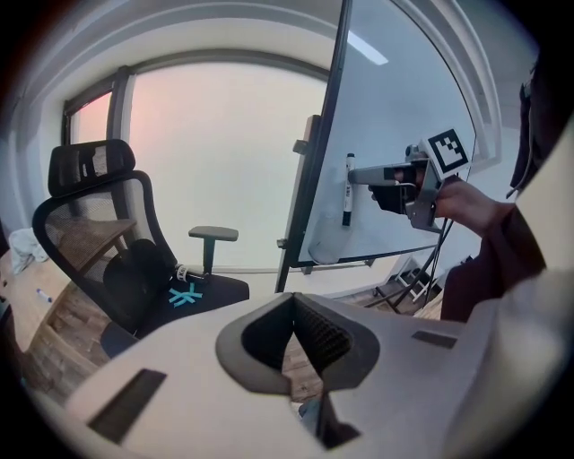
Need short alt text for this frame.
Hand-held gripper at a whiteboard in an office
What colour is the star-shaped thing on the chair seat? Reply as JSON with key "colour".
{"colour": "turquoise"}
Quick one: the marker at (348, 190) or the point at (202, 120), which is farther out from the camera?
The point at (202, 120)
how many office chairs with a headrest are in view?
one
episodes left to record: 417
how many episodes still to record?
417 episodes
